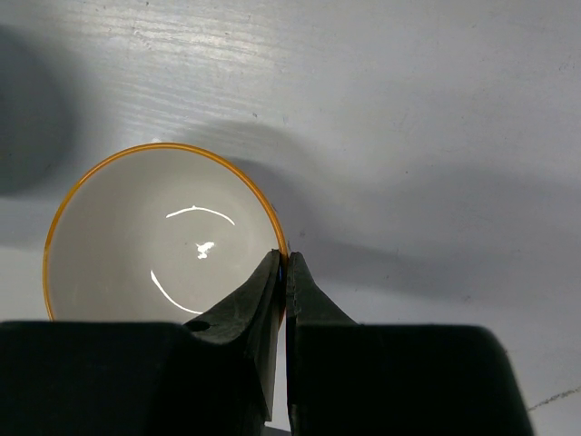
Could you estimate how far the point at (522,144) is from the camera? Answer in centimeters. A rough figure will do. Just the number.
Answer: 18
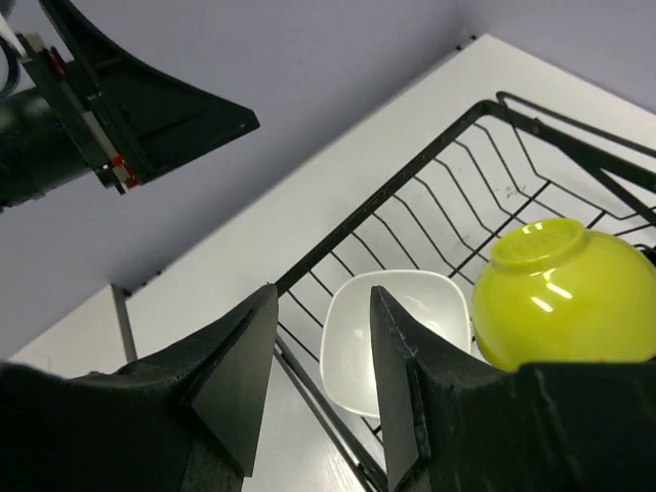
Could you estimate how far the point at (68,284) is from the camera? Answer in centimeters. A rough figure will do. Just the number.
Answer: 61
